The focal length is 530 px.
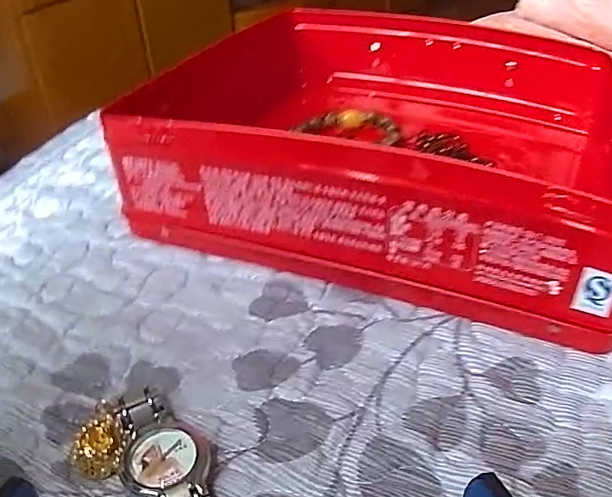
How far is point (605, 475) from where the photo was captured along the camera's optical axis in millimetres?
147

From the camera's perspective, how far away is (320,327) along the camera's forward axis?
0.21m

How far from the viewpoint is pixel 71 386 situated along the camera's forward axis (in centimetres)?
18.8

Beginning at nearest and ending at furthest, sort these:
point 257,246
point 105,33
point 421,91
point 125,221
point 257,246 < point 125,221 < point 421,91 < point 105,33

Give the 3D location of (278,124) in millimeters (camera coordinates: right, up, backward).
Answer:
(-18, 88, -369)

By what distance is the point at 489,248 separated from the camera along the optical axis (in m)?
0.19

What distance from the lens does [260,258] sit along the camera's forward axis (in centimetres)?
23.7

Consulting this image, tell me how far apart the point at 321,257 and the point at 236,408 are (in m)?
0.07

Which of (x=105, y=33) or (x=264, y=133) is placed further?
(x=105, y=33)

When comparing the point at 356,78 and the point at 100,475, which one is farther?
the point at 356,78

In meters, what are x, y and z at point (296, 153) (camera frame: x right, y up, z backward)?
(-0.003, 0.035, -0.196)

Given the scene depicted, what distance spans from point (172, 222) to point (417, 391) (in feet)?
0.45

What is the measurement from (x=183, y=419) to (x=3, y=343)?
0.10 m

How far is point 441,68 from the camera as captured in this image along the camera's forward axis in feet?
1.22

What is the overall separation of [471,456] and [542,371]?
0.05 m

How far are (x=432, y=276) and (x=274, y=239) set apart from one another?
68 millimetres

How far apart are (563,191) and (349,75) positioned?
27.2 cm

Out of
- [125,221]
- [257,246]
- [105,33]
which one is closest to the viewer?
[257,246]

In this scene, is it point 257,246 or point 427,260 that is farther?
point 257,246

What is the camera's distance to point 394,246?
20.4 cm

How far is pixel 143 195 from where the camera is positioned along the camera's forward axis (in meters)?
0.24

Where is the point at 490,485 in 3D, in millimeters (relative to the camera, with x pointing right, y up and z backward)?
(40, -48, -98)

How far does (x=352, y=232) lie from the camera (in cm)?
20.8
